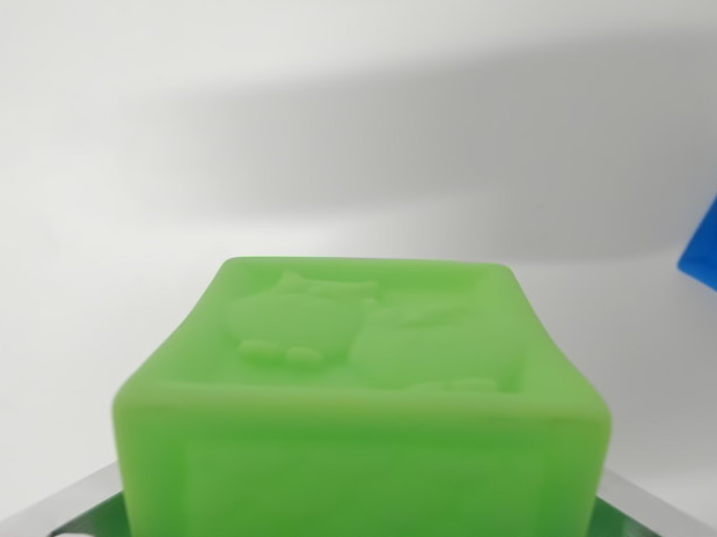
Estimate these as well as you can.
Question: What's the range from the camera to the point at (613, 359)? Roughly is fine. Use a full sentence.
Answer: The z-distance from the camera to the point at (613, 359) is 0.23 m.

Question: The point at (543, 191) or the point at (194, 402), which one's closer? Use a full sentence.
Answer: In this photo, of the point at (194, 402) and the point at (543, 191), the one closer to the camera is the point at (194, 402).

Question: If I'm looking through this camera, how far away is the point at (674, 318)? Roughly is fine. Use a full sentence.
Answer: The depth at the point at (674, 318) is 0.23 m.

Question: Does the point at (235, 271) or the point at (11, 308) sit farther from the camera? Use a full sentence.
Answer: Of the point at (235, 271) and the point at (11, 308), the more distant from the viewpoint is the point at (11, 308).

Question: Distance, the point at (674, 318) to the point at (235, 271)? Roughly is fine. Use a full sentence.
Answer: A string stretched from the point at (674, 318) to the point at (235, 271) would measure 0.19 m.

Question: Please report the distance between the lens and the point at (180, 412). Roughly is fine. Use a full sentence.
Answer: Measured from the camera, the point at (180, 412) is 0.07 m away.

